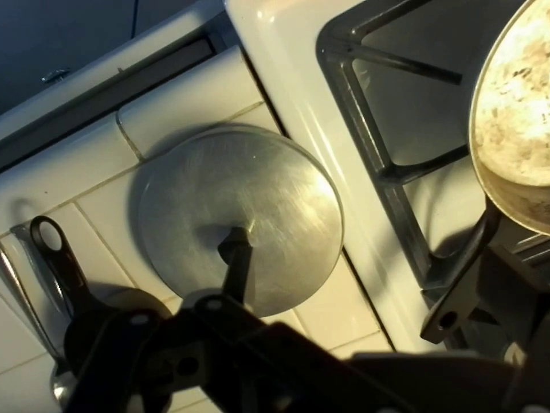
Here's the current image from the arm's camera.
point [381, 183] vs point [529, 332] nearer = point [529, 332]
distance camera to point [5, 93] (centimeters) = 127.1
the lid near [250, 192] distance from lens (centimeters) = 30.4
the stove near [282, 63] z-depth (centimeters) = 29.7
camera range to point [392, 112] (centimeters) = 31.0
